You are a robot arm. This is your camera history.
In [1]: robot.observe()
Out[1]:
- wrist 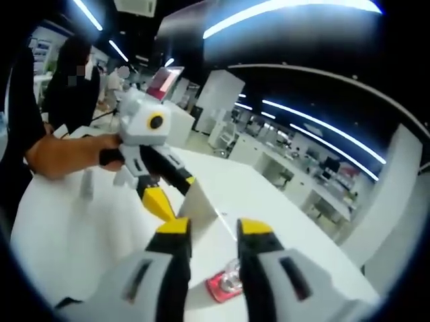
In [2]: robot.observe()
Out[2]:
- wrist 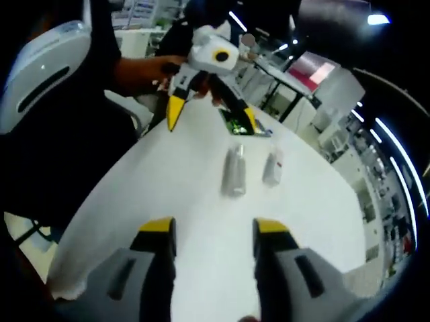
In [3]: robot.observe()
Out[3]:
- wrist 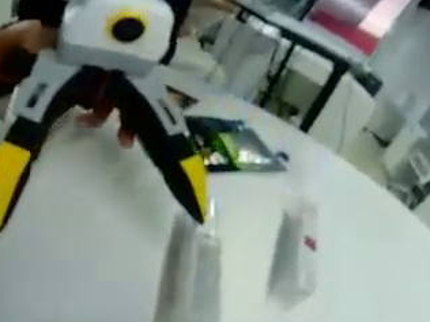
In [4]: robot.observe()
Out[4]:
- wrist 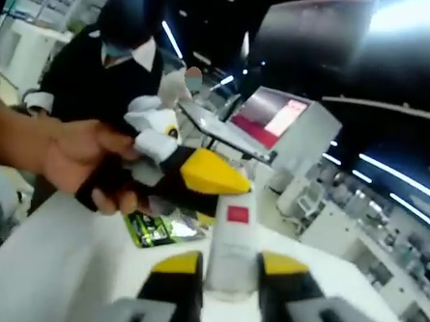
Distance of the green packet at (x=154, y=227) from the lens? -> Roughly 337 mm.
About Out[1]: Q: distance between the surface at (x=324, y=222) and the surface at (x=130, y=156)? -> Roughly 3345 mm.
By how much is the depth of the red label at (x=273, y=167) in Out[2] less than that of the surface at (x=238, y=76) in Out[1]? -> 4395 mm.
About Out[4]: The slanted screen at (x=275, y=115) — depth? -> Roughly 707 mm.
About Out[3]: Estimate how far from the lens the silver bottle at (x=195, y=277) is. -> Roughly 182 mm.
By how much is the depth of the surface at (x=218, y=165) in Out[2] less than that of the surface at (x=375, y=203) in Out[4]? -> 3696 mm.
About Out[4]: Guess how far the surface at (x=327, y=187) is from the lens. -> Roughly 5010 mm.
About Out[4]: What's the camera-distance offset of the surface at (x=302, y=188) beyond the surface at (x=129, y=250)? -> Roughly 3200 mm.
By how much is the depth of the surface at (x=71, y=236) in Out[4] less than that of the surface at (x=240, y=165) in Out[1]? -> 790 mm.
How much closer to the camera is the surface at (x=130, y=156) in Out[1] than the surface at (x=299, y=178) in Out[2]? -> 224 mm.
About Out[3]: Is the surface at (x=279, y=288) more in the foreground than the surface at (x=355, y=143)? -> Yes.
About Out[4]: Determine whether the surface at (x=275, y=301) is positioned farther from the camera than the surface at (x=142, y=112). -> No.
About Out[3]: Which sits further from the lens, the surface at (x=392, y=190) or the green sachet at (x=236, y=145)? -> The surface at (x=392, y=190).
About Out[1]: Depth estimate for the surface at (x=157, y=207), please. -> Roughly 151 mm.
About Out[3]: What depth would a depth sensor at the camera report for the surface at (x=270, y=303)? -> Roughly 230 mm.
